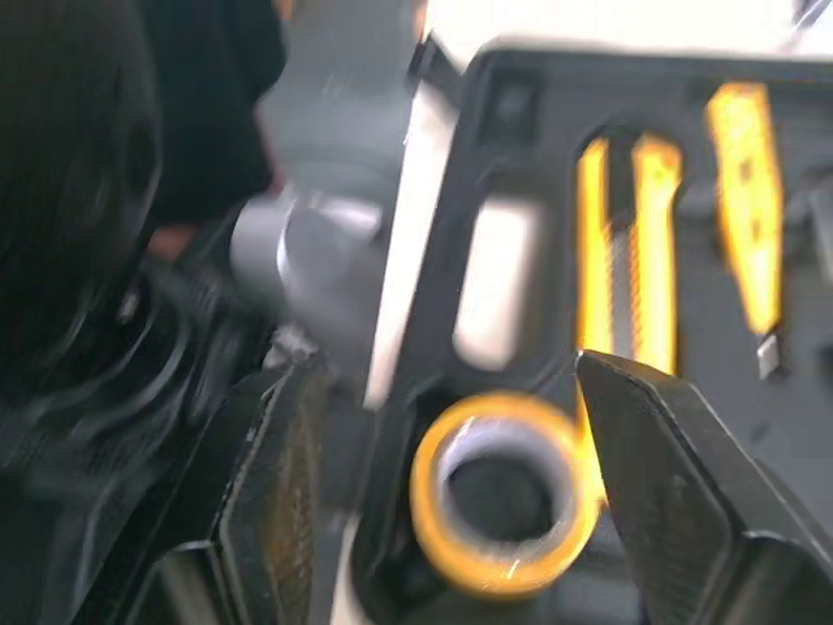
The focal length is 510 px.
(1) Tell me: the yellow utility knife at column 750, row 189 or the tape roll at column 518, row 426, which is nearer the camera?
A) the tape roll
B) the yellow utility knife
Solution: A) the tape roll
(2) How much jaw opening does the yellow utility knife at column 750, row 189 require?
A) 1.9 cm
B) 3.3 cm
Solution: A) 1.9 cm
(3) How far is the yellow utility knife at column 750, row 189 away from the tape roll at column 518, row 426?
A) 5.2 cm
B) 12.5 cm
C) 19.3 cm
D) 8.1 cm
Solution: B) 12.5 cm
